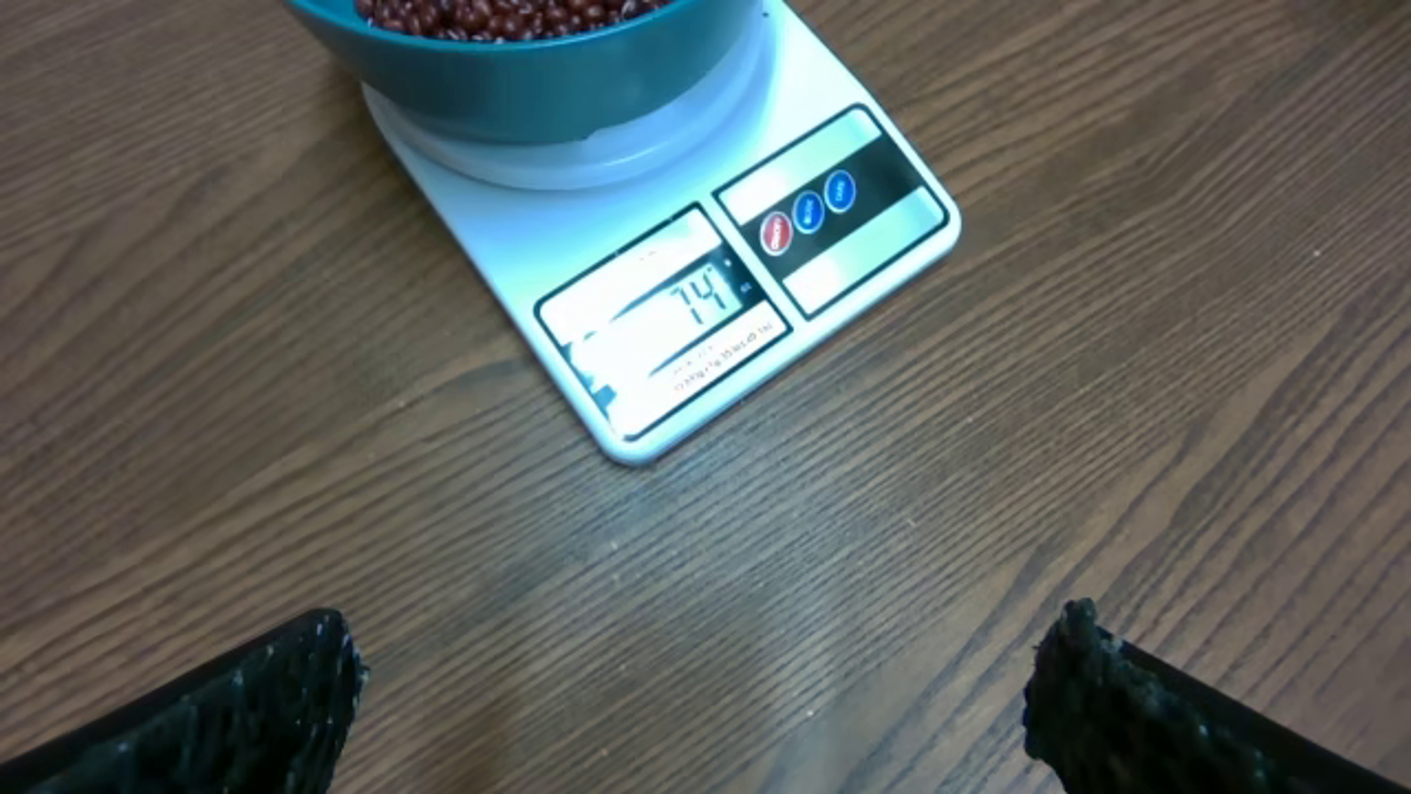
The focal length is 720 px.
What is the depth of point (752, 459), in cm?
24.3
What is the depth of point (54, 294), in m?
0.251
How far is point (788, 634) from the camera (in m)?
0.228
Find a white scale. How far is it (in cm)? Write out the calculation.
Location: (684, 243)
Edge pixels: (492, 289), (829, 51)
Size in pixels = sqrt((829 - 492)^2 + (289 - 51)^2) = 413 px
Real size ≈ 15.1 cm
Depth = focal length * real size / size in pixels = 720 * 15.1 / 413 = 26.3 cm
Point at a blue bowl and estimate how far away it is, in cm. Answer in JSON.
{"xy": [516, 91], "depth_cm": 18.3}
